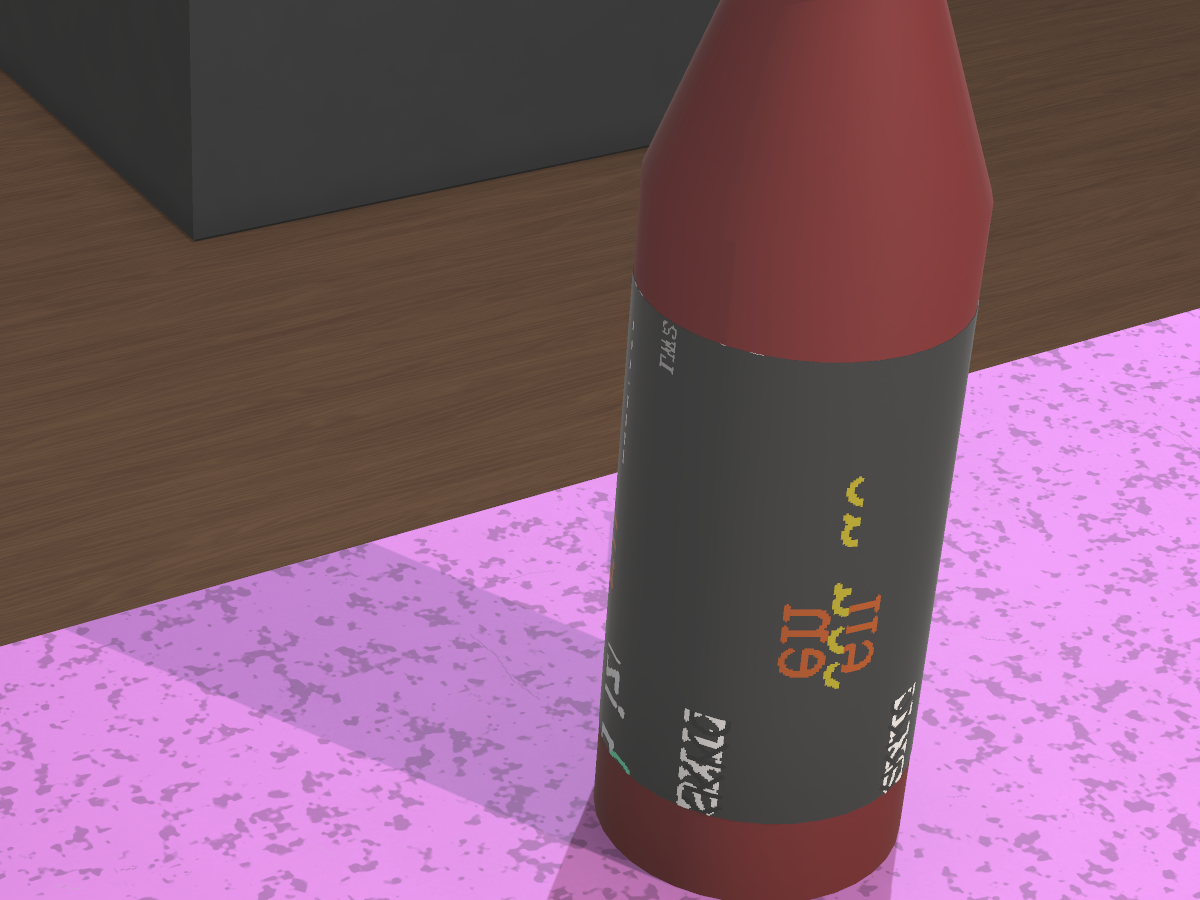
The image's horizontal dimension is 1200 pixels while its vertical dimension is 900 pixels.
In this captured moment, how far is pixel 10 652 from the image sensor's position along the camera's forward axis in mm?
432

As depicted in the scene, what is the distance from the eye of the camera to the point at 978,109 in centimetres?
269.4

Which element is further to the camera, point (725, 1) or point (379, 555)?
point (379, 555)

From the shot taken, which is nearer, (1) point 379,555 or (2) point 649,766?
(2) point 649,766

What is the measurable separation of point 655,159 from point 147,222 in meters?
2.040

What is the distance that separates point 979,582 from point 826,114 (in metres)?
0.158

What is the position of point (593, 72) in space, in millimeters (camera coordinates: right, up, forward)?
(-6, 357, 2472)

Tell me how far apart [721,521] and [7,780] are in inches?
4.88

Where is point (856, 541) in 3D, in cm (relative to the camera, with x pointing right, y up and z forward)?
(3.5, -1.3, 35.8)

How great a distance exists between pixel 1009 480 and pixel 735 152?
182 mm

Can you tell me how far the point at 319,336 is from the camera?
85.55 inches

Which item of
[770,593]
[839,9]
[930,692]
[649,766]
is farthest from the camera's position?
[930,692]

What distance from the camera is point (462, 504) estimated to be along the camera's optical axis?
1.955 metres

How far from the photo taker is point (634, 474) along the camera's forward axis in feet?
1.208

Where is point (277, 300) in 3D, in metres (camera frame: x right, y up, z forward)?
(-0.274, 0.127, 2.225)

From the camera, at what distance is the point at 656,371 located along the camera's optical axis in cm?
35.6

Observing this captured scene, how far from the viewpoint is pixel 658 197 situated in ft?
1.138

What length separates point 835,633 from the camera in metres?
0.366

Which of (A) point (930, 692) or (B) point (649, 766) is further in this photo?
(A) point (930, 692)

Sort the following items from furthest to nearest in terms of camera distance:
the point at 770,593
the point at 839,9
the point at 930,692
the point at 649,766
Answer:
the point at 930,692
the point at 649,766
the point at 770,593
the point at 839,9

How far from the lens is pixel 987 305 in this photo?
2.301 meters

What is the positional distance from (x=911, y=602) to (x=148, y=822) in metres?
0.120

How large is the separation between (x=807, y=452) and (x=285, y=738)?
0.369 feet
